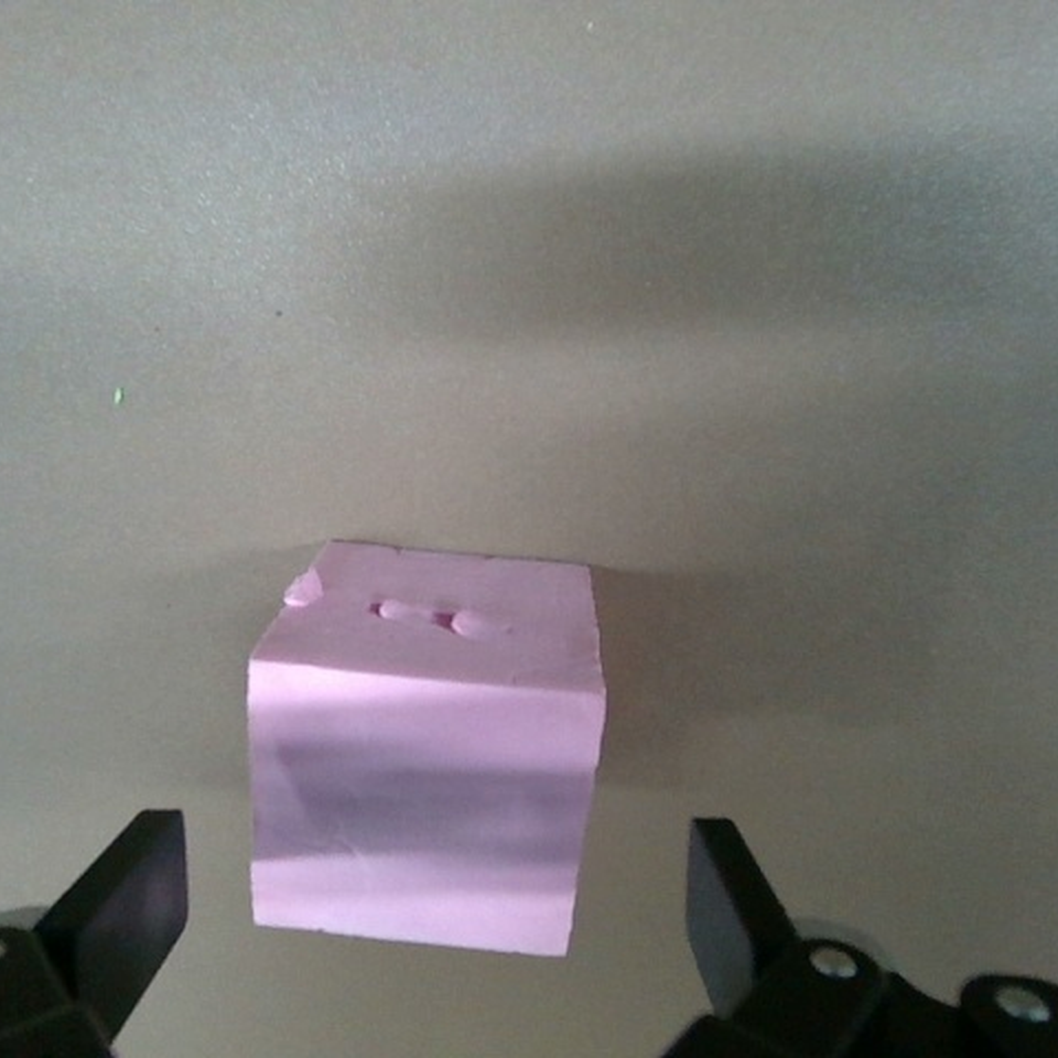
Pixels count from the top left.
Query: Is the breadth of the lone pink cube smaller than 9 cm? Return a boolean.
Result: true
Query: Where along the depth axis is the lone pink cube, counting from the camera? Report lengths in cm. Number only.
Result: 15.2
